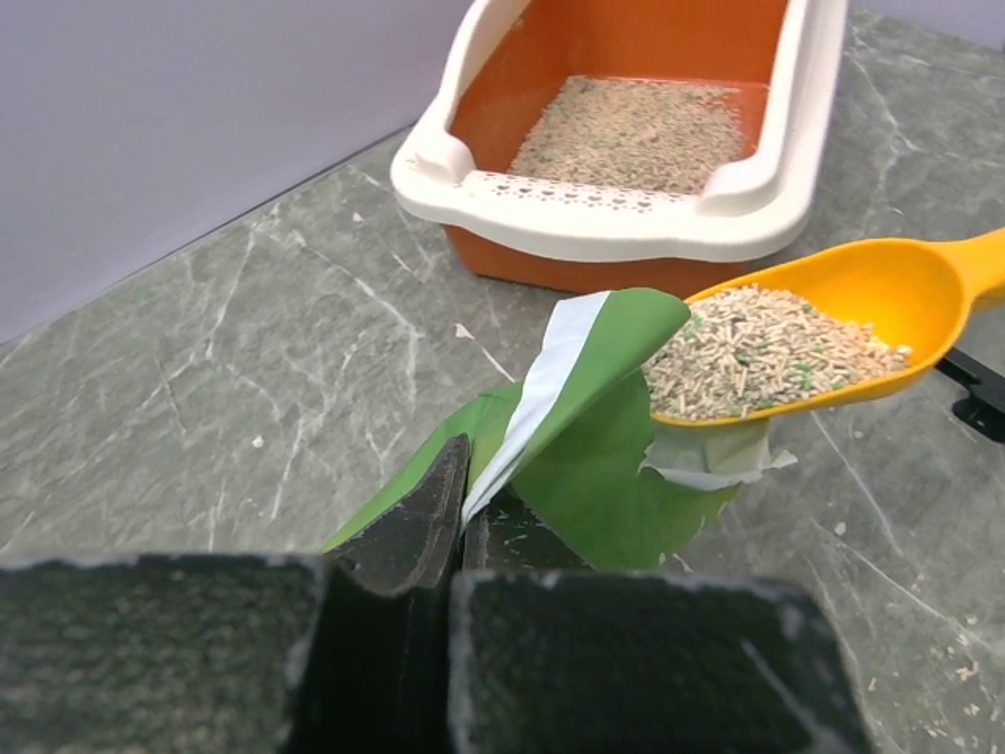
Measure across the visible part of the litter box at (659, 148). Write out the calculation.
Real span ≈ 28.6 cm
Endpoints: (401, 148), (822, 148)
Apparent span = 822 - 401 = 421 px
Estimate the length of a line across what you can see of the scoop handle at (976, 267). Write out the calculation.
Real span ≈ 2.7 cm
Endpoints: (970, 239), (986, 309)
Apparent span = √((986 - 970)² + (309 - 239)²) = 72 px
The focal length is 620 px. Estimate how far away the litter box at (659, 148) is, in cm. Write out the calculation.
Distance from the camera = focal length × real span / apparent span = 620 × 28.6 / 421 = 42.1 cm
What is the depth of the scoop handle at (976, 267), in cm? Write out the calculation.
Distance from the camera = focal length × real span / apparent span = 620 × 2.7 / 72 = 23.2 cm
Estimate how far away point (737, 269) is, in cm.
40.0
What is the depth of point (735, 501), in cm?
37.7
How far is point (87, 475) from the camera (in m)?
0.47
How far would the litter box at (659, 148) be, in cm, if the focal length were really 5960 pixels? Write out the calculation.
Distance from the camera = focal length × real span / apparent span = 5960 × 28.6 / 421 = 404.9 cm
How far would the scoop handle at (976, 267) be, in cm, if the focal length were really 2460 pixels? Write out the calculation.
Distance from the camera = focal length × real span / apparent span = 2460 × 2.7 / 72 = 92.2 cm
